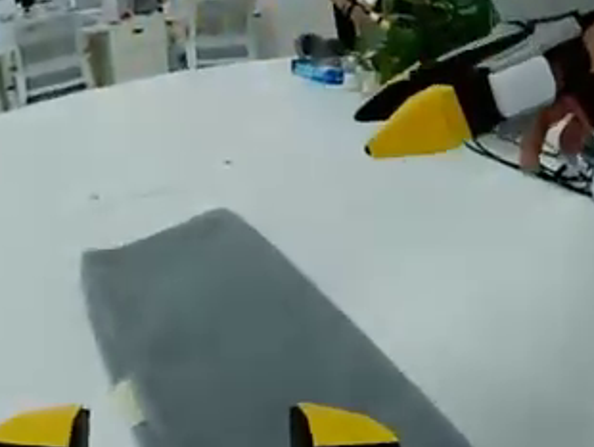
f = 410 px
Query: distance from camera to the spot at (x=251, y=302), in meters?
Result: It's about 0.36 meters away.
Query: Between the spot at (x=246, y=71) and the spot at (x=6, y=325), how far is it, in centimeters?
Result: Straight line: 95 centimeters.
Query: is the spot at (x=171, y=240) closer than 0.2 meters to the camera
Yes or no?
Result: no
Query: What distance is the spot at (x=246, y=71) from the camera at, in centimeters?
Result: About 108 centimeters.
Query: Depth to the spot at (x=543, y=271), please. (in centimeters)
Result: I'd estimate 43 centimeters.
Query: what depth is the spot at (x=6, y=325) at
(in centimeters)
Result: Around 29 centimeters.
